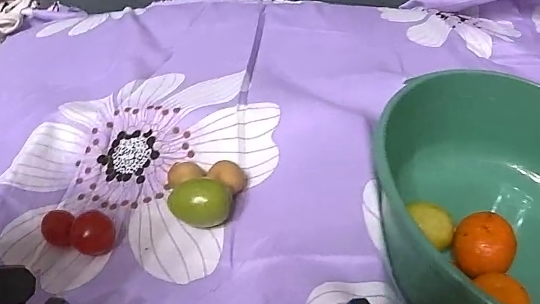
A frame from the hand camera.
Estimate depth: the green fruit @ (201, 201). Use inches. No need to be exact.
10

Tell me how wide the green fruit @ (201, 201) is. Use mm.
43

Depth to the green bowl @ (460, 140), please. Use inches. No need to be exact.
10

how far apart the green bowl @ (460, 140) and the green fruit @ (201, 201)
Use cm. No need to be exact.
20

